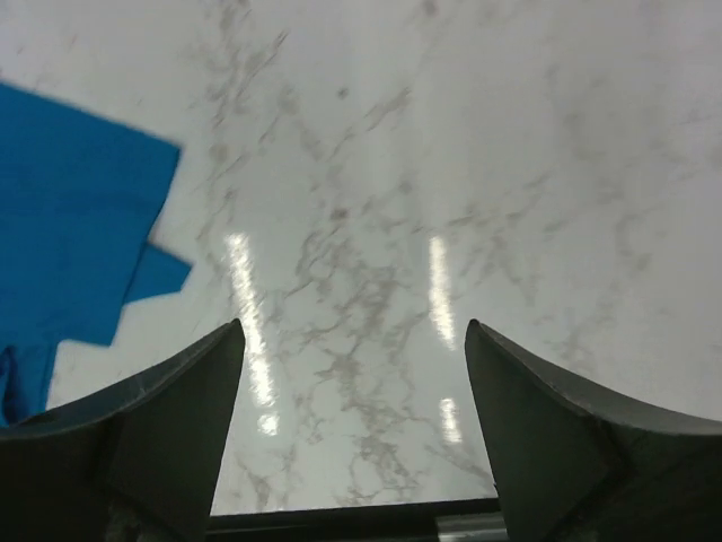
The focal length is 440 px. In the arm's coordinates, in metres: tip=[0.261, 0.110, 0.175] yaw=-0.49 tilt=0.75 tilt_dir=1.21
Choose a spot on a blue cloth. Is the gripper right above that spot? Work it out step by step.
Blue cloth: pixel (86, 180)
Where the gripper would land: (382, 271)
Error right in the image ≈ -0.212 m
Error up in the image ≈ 0.067 m
Image right, in the arm's axes = (cos(yaw), sin(yaw)) = (cos(-0.49), sin(-0.49)) = (0.882, -0.471)
Image up, in the arm's axes = (-sin(yaw), cos(yaw)) = (0.471, 0.882)
Move = error right × image right + error up × image up = -0.212 × (0.882, -0.471) + 0.067 × (0.471, 0.882) = (-0.155, 0.159) m
Target = tip + move = (0.261, 0.110) + (-0.155, 0.159) = (0.106, 0.269) m
Length of the move = √((-0.155)² + 0.159²) = 0.222 m
Lined up (within 0.02 m)? 0.222 ≥ 0.02, so no
